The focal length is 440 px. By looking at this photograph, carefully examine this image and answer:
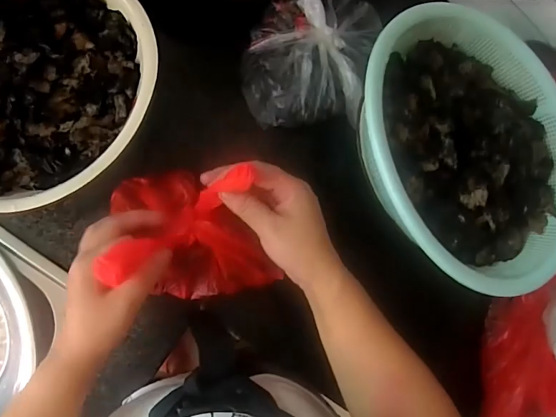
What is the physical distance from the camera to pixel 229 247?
1.342 feet

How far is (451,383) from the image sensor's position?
637 mm

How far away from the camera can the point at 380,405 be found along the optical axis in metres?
0.330

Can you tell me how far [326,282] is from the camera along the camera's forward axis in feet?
1.144

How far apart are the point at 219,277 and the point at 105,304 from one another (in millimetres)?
142

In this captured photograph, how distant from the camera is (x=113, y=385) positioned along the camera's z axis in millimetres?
422

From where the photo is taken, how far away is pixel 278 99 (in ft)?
1.515

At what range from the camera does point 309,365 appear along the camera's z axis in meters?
0.454

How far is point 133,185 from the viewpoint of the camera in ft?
1.358

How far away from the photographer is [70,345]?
297mm

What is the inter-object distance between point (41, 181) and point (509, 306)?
1.892 ft

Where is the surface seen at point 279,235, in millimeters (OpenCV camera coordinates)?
(1, 21, 345)

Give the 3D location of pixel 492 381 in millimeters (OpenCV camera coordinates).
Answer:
(286, 201, 488)

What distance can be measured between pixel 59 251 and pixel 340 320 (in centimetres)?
29.5

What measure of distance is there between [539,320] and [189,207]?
0.454 m

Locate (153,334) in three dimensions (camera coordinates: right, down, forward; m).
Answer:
(-0.133, 0.135, 0.447)
